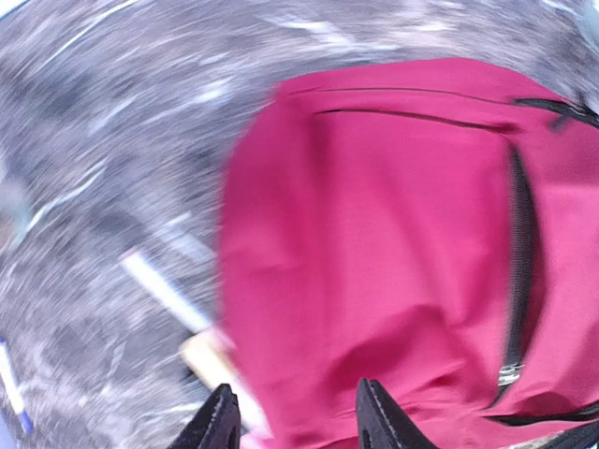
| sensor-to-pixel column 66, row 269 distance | 25.6 cm. |
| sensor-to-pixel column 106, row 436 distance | 25.6 cm. |
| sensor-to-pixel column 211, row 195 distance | 25.5 cm. |
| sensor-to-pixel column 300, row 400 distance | 20.2 cm. |
